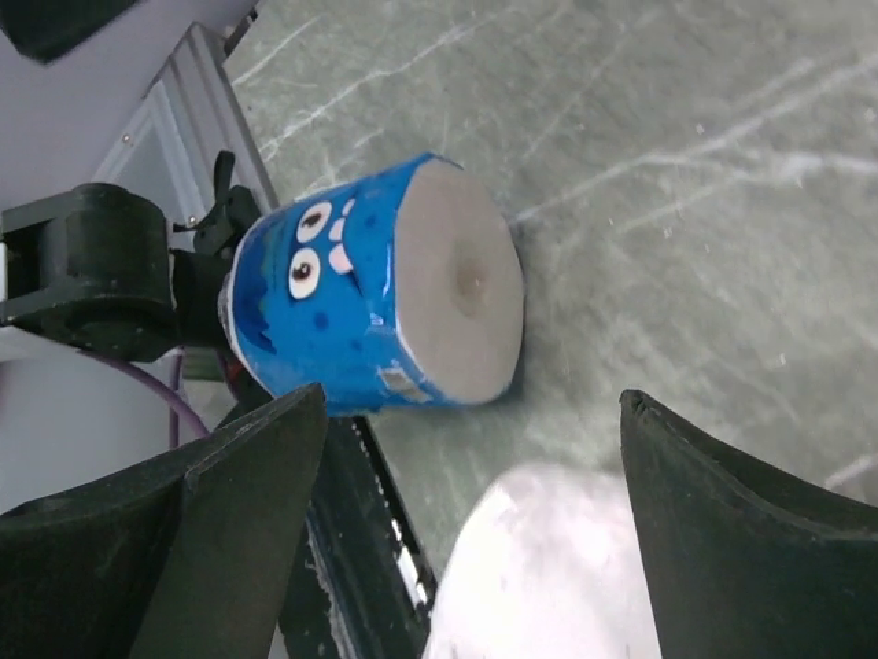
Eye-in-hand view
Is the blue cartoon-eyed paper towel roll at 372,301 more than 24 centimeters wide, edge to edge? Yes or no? no
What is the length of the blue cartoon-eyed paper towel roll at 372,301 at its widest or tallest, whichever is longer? 14.1 centimeters
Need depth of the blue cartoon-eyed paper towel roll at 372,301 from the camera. 23.0 centimeters
